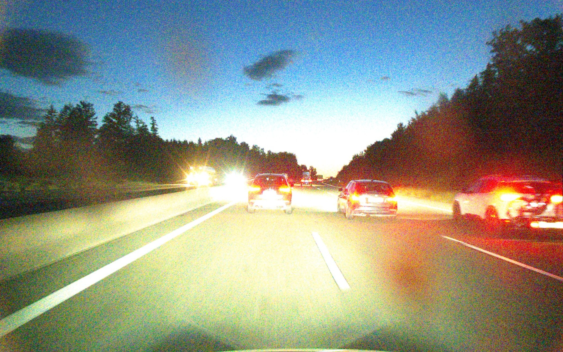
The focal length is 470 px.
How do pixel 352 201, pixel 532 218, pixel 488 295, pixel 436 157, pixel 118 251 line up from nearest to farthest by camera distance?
pixel 488 295 → pixel 118 251 → pixel 532 218 → pixel 352 201 → pixel 436 157

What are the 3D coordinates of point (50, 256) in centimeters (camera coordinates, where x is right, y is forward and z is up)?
(-396, 797, -134)

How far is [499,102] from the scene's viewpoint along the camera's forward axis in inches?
2578

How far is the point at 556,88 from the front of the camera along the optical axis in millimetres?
58998

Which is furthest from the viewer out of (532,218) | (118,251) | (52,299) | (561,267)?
(532,218)

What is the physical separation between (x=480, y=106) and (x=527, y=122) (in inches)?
1252

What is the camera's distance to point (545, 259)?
913 centimetres

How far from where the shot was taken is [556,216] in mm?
11513

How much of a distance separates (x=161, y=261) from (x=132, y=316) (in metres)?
3.32

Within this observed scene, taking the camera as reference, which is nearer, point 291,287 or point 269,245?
point 291,287

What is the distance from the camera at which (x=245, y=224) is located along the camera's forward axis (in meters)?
14.9

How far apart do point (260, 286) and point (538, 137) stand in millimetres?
45545

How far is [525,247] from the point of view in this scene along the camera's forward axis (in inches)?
421

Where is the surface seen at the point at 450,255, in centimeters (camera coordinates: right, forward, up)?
(329, 948, -158)

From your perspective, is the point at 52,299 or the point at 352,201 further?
the point at 352,201

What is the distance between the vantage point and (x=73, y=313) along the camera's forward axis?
5.20m

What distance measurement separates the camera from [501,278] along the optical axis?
7.38 metres

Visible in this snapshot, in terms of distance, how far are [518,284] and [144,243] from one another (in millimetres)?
7281

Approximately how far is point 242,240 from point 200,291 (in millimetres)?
5046

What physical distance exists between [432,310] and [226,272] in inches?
129

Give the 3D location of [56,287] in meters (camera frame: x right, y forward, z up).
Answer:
(-3.07, 6.31, -1.46)

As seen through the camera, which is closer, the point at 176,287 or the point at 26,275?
the point at 176,287

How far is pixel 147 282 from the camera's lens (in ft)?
22.2
